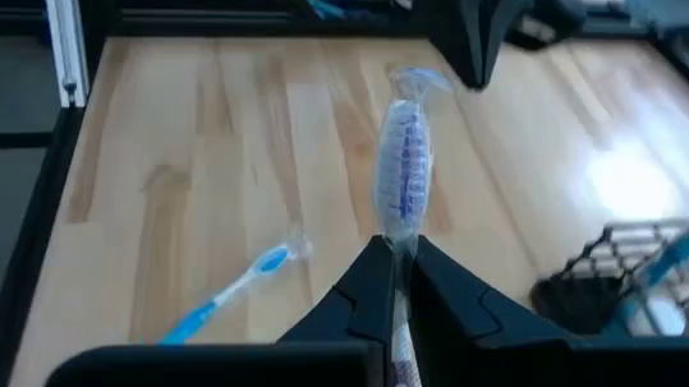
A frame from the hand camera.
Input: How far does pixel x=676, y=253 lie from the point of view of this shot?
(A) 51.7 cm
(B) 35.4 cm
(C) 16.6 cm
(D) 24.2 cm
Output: D
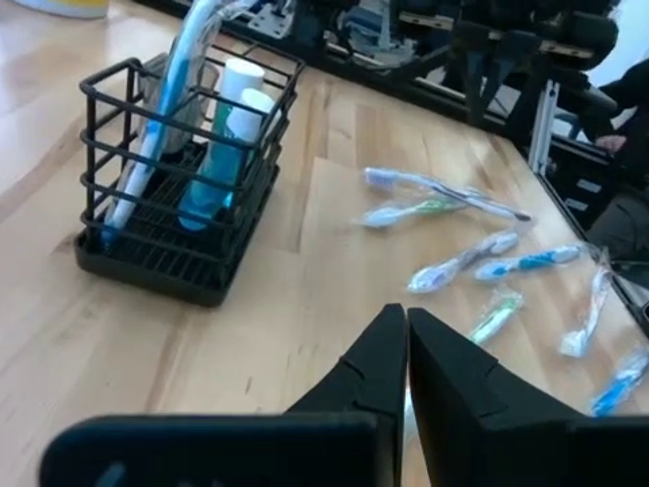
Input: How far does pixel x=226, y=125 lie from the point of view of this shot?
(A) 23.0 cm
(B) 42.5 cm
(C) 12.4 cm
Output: A
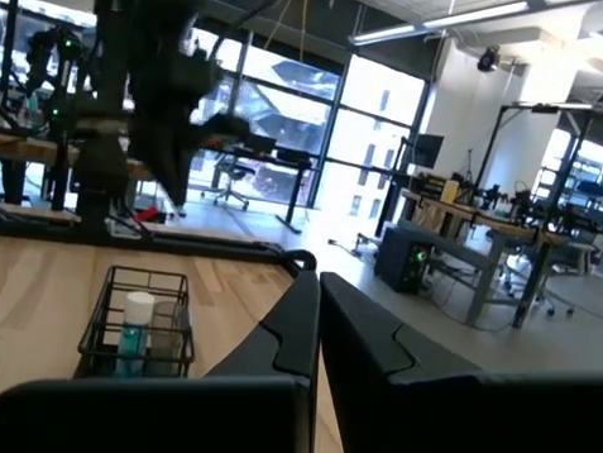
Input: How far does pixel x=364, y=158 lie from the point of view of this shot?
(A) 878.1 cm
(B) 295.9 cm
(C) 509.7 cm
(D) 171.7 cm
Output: C
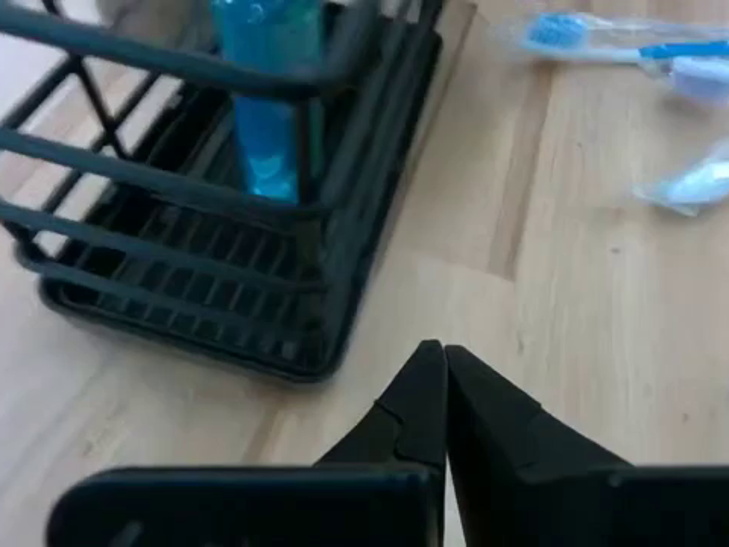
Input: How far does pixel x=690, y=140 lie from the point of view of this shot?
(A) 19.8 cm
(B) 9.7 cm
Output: A
